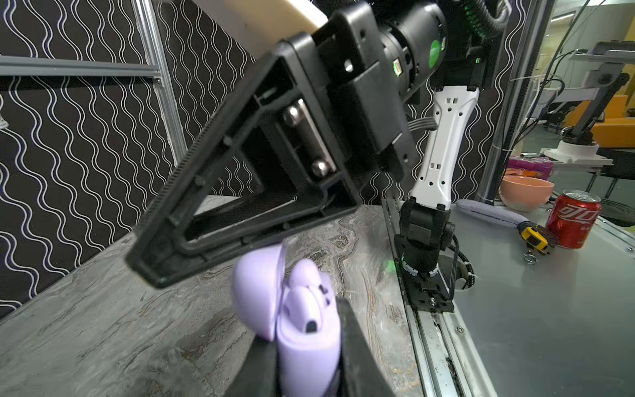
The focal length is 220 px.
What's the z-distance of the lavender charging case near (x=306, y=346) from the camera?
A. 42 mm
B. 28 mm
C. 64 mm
C. 64 mm
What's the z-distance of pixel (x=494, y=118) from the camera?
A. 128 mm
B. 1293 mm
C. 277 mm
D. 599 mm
D. 599 mm
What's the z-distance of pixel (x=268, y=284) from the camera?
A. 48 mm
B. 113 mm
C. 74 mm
C. 74 mm
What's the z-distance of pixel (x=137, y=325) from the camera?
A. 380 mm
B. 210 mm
A. 380 mm
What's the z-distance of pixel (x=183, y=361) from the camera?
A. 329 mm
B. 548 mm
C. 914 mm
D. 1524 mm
A. 329 mm
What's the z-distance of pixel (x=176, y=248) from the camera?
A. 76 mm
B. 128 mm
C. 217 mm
A. 76 mm
